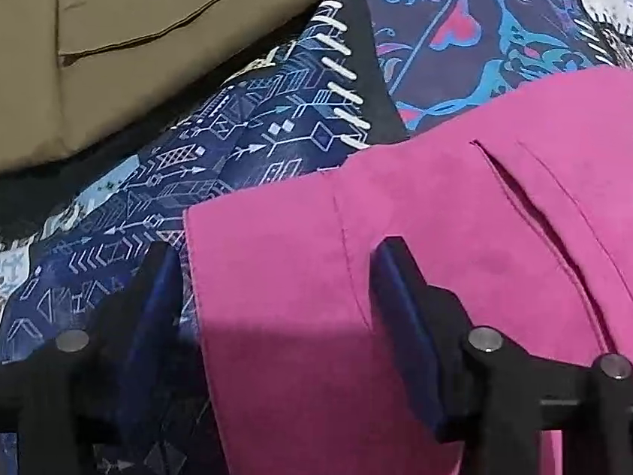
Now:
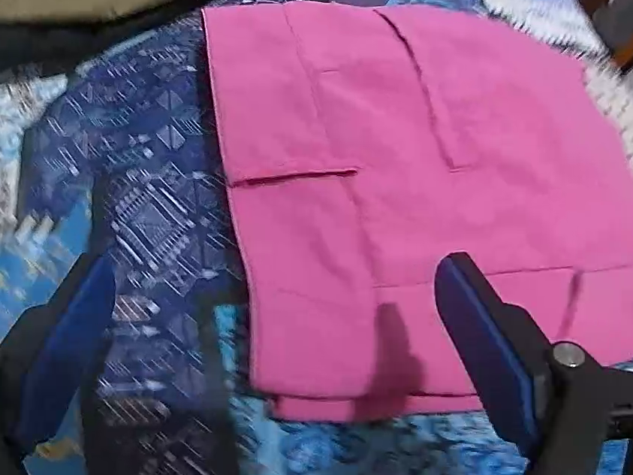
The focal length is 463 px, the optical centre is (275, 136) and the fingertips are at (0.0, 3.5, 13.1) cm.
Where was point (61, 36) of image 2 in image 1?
[8, 188]
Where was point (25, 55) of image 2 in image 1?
out of view
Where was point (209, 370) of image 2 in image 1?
out of view
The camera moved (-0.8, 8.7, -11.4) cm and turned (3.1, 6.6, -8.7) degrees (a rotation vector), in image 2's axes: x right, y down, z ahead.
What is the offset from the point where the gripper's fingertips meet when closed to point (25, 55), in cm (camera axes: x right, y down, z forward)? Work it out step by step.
In image 1: out of view, so can't triangulate
Depth ~ 29.1 cm
Right of the camera ~ -17.7 cm
Down from the camera ~ -5.7 cm
From the fingertips = (right, down, depth) - fingertips = (-17.7, -5.7, 29.1) - (0.0, 3.5, 13.1) = (-17.7, -9.2, 16.0) cm
Between the fingers? no
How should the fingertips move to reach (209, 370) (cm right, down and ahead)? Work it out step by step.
In image 1: out of view, so can't triangulate
Depth ~ 13.9 cm
Right of the camera ~ -2.2 cm
Down from the camera ~ 7.8 cm
From the fingertips = (right, down, depth) - fingertips = (-2.2, 7.8, 13.9) - (0.0, 3.5, 13.1) = (-2.2, 4.3, 0.8) cm
Between the fingers? no
